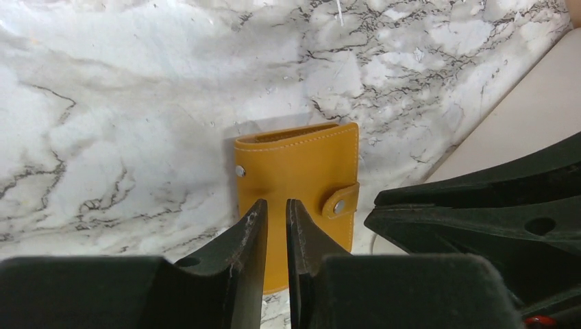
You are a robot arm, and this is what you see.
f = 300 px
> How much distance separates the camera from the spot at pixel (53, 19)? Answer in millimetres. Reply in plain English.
108 millimetres or so.
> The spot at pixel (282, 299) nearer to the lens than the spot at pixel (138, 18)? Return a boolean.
False
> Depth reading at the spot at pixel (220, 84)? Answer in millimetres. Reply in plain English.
Estimated at 147 millimetres.
